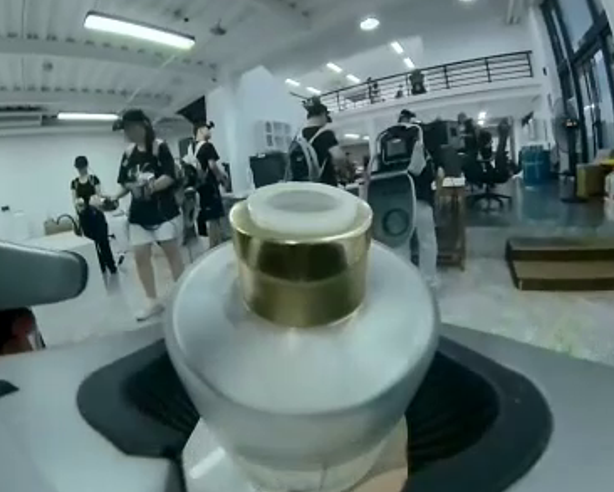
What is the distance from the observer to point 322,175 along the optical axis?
208.1 cm

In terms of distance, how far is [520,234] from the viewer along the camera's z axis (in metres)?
1.966

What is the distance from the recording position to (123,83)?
301.1 cm

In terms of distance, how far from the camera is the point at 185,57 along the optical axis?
8.934 feet

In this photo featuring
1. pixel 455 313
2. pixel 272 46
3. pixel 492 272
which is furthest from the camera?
pixel 272 46

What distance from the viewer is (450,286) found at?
1.815m

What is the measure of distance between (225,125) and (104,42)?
2.058 meters

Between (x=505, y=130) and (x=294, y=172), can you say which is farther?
(x=505, y=130)

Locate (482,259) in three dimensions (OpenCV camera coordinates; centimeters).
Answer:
(162.6, 18.1, 212.7)

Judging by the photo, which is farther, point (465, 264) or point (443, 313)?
point (465, 264)

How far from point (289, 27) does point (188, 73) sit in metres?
1.723

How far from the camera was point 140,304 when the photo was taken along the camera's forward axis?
200.3 centimetres

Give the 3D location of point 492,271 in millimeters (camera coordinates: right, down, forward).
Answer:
(1548, 268, 1893)

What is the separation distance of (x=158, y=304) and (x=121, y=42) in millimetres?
3043

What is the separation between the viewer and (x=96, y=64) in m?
2.252

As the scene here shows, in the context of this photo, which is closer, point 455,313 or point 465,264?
point 455,313

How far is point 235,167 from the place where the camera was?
367.2 cm

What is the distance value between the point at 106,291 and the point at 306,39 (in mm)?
3668

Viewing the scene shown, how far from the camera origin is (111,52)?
203.5 centimetres

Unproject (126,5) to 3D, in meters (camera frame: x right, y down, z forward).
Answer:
(-1.776, -2.202, 1.417)

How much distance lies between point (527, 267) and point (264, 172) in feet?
10.578

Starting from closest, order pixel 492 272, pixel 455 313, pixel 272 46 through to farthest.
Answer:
1. pixel 455 313
2. pixel 492 272
3. pixel 272 46

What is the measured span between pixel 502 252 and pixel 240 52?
400.3 centimetres
